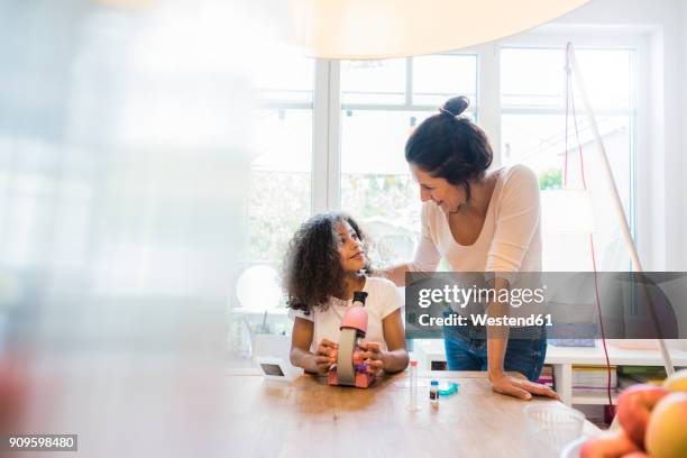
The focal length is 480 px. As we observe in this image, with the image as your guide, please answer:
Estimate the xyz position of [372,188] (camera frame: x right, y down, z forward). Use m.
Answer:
(0.18, -0.25, 2.98)

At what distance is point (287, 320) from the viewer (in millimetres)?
2850

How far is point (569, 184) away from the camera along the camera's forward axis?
118 inches

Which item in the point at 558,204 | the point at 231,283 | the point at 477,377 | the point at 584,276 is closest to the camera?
the point at 231,283

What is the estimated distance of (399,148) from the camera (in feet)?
9.87

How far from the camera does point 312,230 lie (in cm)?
176

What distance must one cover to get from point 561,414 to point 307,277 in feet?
3.68

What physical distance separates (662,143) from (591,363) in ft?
4.72

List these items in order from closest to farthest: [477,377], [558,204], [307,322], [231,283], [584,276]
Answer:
[231,283] < [477,377] < [307,322] < [558,204] < [584,276]

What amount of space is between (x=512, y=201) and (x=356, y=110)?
190cm

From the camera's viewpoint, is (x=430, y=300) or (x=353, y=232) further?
(x=430, y=300)

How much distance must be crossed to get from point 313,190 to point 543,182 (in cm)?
143

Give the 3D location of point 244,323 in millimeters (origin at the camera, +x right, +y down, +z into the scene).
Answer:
(-52, 50, 252)

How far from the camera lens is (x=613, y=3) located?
2.91 meters

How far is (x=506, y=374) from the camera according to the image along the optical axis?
1.25 meters

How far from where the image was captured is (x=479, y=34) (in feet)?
2.20

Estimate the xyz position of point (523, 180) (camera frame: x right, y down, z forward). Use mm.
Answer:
(470, -127, 1256)

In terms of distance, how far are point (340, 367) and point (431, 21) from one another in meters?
0.76

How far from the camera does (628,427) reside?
0.32 m

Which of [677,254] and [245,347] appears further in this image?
[677,254]

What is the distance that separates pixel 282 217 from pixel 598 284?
6.56ft

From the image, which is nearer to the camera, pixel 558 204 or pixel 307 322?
pixel 307 322

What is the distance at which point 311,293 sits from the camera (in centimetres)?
164
